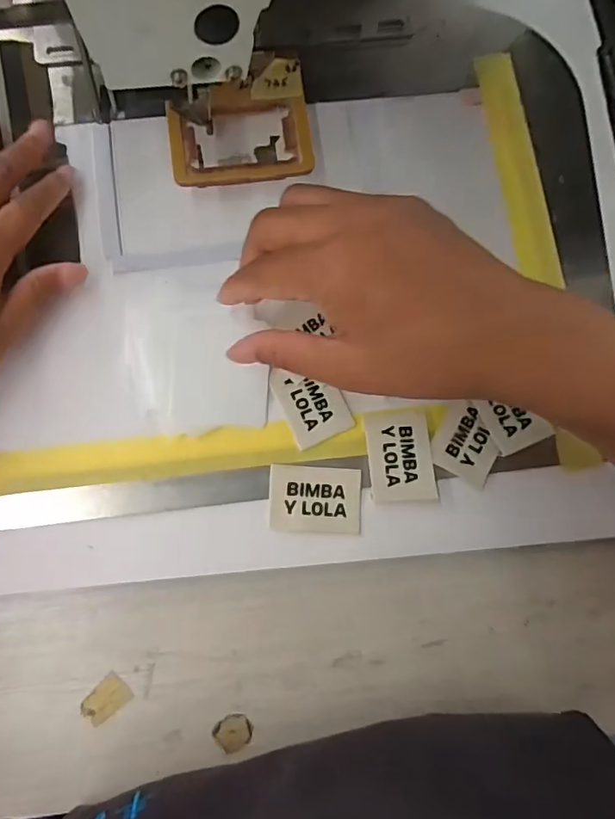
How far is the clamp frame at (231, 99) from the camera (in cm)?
29.7
